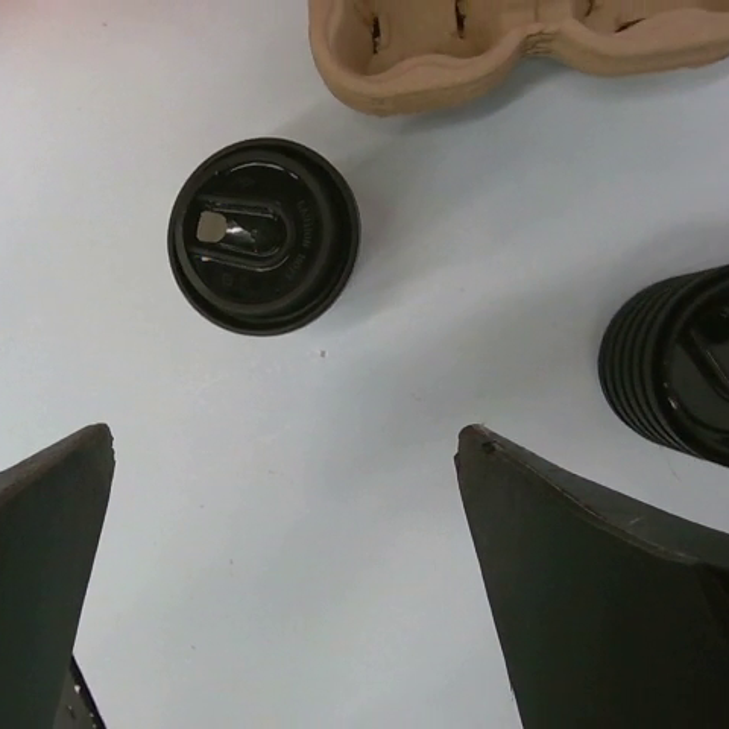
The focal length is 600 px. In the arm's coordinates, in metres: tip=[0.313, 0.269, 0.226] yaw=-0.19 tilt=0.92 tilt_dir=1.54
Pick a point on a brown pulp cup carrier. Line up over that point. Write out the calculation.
Brown pulp cup carrier: at (664, 34)
Going straight down, the gripper lands at: (359, 400)
Gap right in the picture ≈ 0.141 m
Gap up in the picture ≈ 0.165 m
Picture right, in the arm's axes = (cos(yaw), sin(yaw)) = (cos(-0.19), sin(-0.19)) = (0.982, -0.189)
Picture up, in the arm's axes = (-sin(yaw), cos(yaw)) = (0.189, 0.982)
Move = gap right × picture right + gap up × picture up = 0.141 × (0.982, -0.189) + 0.165 × (0.189, 0.982) = (0.170, 0.135) m
Goal = tip + move = (0.313, 0.269) + (0.170, 0.135) = (0.483, 0.404) m
Length of the move = √(0.170² + 0.135²) = 0.217 m
Lined up before the move (within 0.02 m)? 0.217 ≥ 0.02, so no
